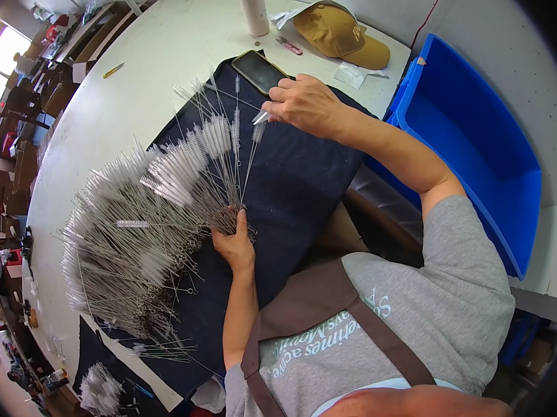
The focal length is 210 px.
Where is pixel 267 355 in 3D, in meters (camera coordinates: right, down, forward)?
(-0.011, 0.195, 0.235)

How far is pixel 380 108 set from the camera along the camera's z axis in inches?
17.42

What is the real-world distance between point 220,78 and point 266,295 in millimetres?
545

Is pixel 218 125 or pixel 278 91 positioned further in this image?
pixel 218 125

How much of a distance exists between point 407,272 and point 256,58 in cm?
57.0

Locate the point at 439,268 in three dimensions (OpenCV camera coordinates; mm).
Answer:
(185, 67, 185)

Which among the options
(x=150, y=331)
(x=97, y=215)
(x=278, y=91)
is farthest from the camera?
(x=150, y=331)

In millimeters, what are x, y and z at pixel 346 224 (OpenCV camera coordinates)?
(175, 42, 536)

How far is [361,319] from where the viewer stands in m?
0.204

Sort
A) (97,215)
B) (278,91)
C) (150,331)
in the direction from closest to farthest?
(278,91) < (97,215) < (150,331)

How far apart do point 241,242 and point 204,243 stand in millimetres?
125

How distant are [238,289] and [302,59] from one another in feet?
1.854

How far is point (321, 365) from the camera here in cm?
17.5

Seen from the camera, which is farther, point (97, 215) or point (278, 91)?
point (97, 215)

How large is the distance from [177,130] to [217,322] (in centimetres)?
47.6

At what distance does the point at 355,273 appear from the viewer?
0.276 meters

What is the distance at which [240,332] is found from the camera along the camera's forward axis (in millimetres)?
339

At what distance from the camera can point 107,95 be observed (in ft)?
1.640

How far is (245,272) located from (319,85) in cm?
31.2

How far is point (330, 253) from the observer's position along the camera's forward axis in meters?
0.468

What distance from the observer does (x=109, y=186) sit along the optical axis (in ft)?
1.044

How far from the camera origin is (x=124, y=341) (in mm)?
417

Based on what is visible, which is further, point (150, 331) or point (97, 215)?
point (150, 331)
